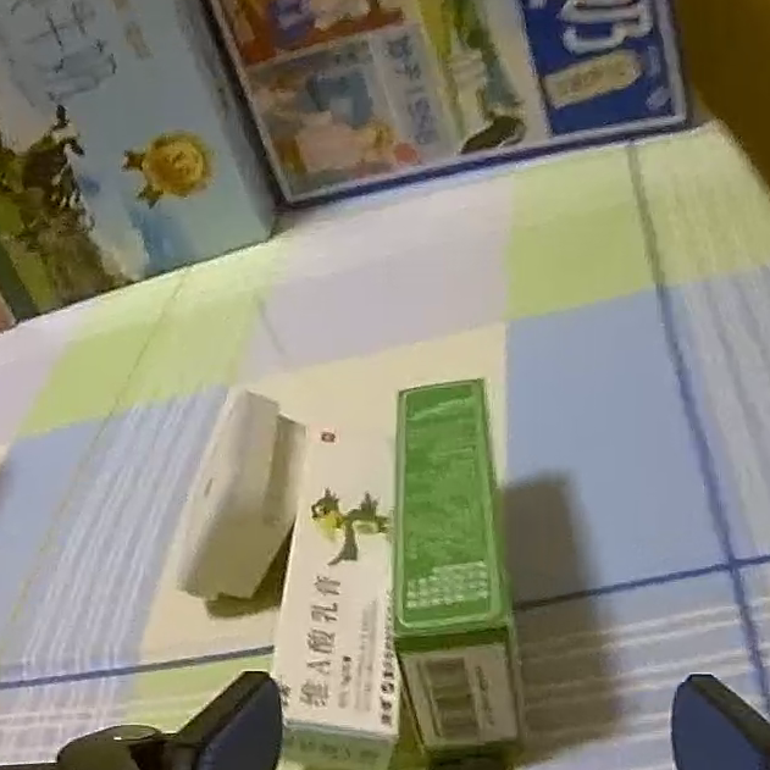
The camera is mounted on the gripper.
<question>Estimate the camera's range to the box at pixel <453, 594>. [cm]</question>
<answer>23.1 cm</answer>
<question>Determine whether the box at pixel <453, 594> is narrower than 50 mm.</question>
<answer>yes</answer>
